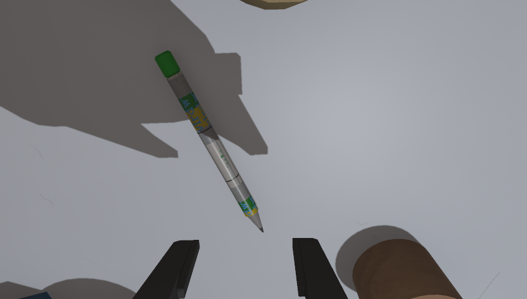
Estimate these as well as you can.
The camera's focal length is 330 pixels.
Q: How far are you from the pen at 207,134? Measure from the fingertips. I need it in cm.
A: 6.1 cm
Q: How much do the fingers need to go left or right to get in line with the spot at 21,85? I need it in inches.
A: left: 4.6 in
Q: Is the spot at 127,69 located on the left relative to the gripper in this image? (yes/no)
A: yes
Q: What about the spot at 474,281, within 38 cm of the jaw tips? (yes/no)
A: yes
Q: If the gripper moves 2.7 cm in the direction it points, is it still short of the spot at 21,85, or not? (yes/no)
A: yes
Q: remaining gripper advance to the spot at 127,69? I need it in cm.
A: 5.5 cm
